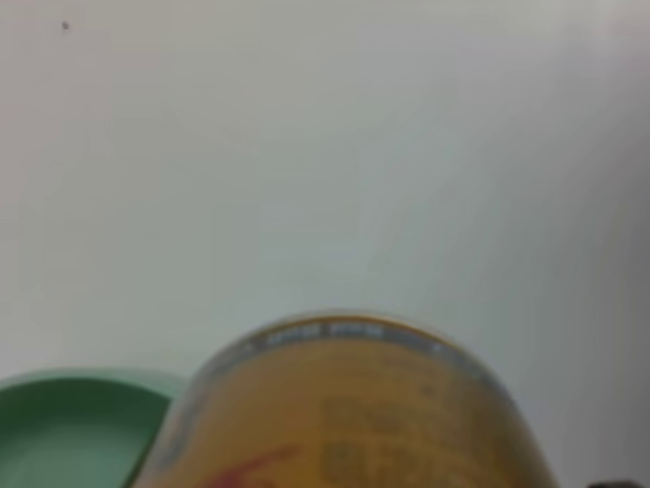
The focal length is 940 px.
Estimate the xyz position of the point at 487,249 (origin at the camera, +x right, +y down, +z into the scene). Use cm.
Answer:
(4.8, 0.2, 27.6)

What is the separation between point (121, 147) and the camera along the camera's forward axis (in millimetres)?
284

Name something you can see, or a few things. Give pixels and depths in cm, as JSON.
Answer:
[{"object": "bowl", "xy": [5, 479], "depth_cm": 28.2}]

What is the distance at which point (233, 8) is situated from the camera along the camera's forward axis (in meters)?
0.282

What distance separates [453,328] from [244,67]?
99 millimetres

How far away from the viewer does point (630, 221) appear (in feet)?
0.893

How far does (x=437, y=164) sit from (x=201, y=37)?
0.260 feet

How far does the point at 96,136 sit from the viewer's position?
0.285 meters

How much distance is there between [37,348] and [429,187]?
0.415 ft

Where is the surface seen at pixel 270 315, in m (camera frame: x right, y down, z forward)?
(-0.016, 0.021, 0.279)

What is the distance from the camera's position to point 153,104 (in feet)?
0.930

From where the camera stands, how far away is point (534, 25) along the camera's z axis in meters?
0.274

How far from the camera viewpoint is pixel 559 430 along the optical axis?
27.3cm

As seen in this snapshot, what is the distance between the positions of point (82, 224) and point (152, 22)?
0.064 meters

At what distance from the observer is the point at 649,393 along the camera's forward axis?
0.888 ft
